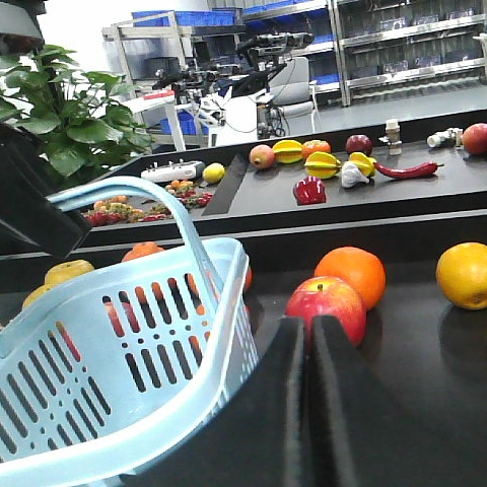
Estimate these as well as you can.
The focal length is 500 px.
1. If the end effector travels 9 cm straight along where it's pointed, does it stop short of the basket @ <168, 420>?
Yes.
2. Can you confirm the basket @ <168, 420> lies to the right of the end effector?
No.
